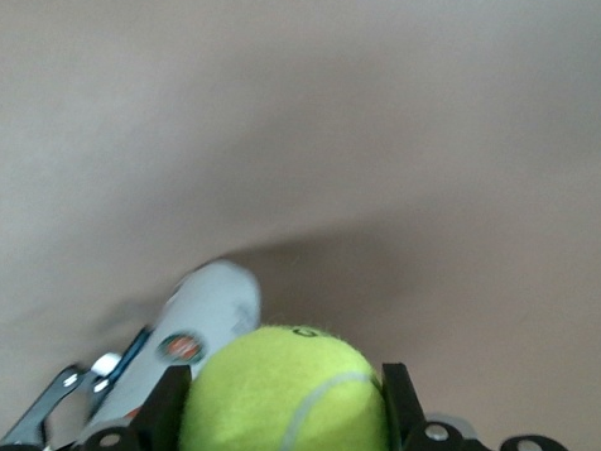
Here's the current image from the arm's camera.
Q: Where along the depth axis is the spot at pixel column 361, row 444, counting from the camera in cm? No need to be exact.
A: 13 centimeters.
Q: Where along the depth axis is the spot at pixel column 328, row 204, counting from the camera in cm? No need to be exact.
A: 38 centimeters.
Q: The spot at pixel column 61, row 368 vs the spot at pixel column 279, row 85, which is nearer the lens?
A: The spot at pixel column 279, row 85.
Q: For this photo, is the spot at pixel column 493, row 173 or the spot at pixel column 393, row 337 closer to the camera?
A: The spot at pixel column 493, row 173.
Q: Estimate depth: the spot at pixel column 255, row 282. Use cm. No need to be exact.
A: 42 centimeters.
